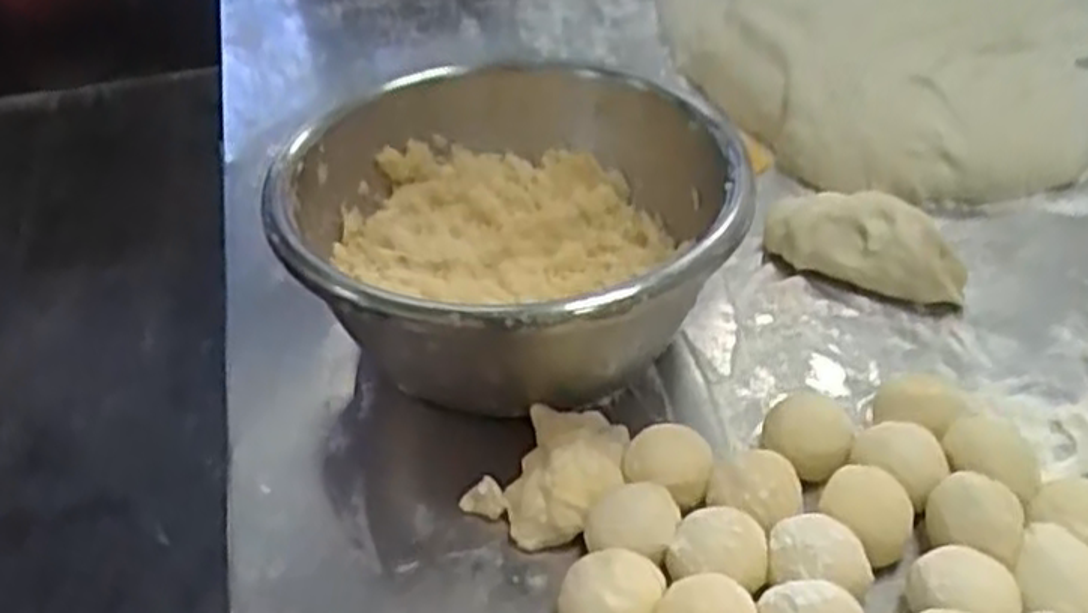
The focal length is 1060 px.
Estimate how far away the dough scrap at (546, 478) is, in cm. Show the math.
Edge pixels: (604, 415), (510, 536)
Physical size ≈ 7.2 cm
Size in the image = √((604 - 510)² + (536 - 415)²) = 153 px
Depth = focal length · physical size / size in the image = 1060 · 7.2 / 153 = 49.9 cm
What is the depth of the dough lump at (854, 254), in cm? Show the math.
Edge pixels: (766, 214), (967, 274)
Physical size ≈ 12.3 cm
Size in the image = √((967 - 766)² + (274 - 214)²) = 210 px
Depth = focal length · physical size / size in the image = 1060 · 12.3 / 210 = 62.1 cm
